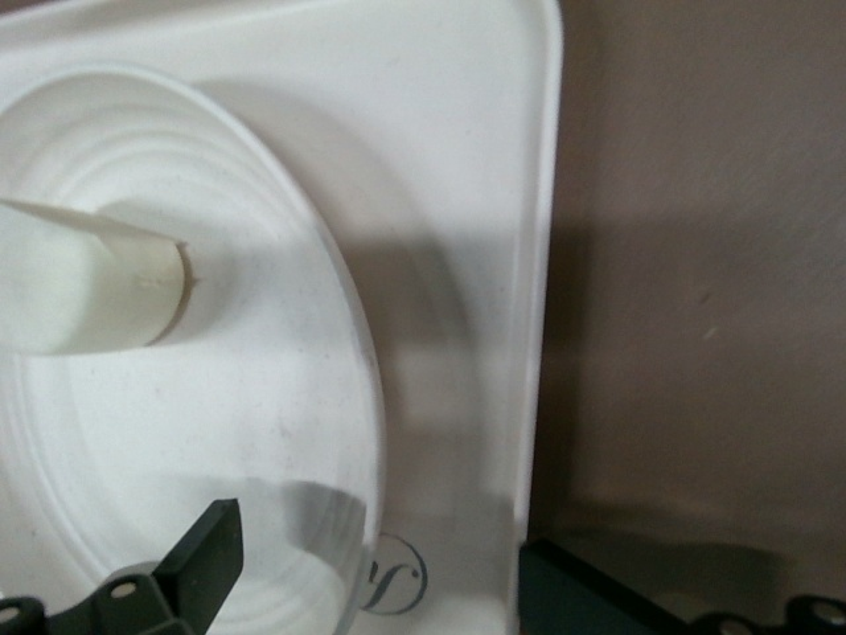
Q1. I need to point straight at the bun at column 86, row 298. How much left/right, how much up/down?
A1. left 8.0 cm; up 6.8 cm

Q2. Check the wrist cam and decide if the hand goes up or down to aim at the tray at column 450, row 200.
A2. up

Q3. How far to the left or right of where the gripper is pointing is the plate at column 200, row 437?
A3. left 6.5 cm

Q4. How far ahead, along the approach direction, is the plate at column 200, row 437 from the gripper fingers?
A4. 0.9 cm

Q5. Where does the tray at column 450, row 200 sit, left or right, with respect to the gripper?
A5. right

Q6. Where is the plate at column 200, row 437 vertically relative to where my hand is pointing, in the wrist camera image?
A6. up 2.0 cm

